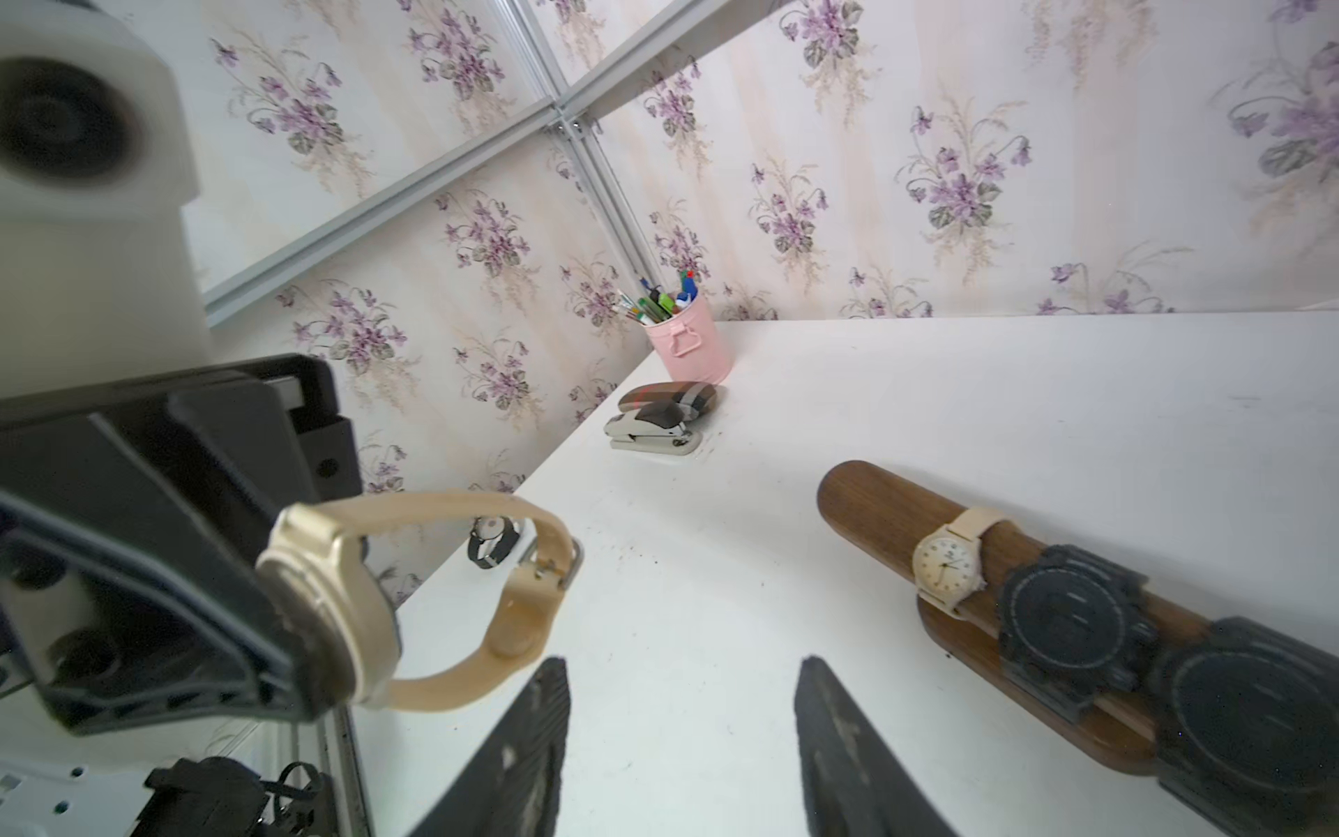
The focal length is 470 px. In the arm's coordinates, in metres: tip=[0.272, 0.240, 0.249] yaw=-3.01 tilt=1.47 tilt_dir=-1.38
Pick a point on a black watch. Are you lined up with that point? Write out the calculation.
Black watch: pixel (1076, 629)
Spot straight below the gripper: below the image
Error right in the image ≈ 0.113 m
Error up in the image ≈ 0.070 m
Image right, in the arm's axes = (cos(yaw), sin(yaw)) = (cos(-3.01), sin(-3.01)) = (-0.991, -0.131)
Image up, in the arm's axes = (-sin(yaw), cos(yaw)) = (0.131, -0.991)
Move = error right × image right + error up × image up = 0.113 × (-0.991, -0.131) + 0.070 × (0.131, -0.991) = (-0.103, -0.084) m
Target = tip + move = (0.272, 0.240) + (-0.103, -0.084) = (0.169, 0.156) m
Distance to move = √((-0.103)² + (-0.084)²) = 0.133 m
Lined up (within 0.02 m)? 0.133 ≥ 0.02, so no
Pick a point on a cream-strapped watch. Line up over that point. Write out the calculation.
Cream-strapped watch: pixel (946, 559)
Spot straight below the gripper: below the image
Error right in the image ≈ 0.082 m
Error up in the image ≈ 0.117 m
Image right, in the arm's axes = (cos(yaw), sin(yaw)) = (cos(-3.01), sin(-3.01)) = (-0.991, -0.131)
Image up, in the arm's axes = (-sin(yaw), cos(yaw)) = (0.131, -0.991)
Move = error right × image right + error up × image up = 0.082 × (-0.991, -0.131) + 0.117 × (0.131, -0.991) = (-0.066, -0.127) m
Target = tip + move = (0.272, 0.240) + (-0.066, -0.127) = (0.206, 0.113) m
Distance to move = √((-0.066)² + (-0.127)²) = 0.143 m
Already lined up (within 0.02 m)? 0.143 ≥ 0.02, so no
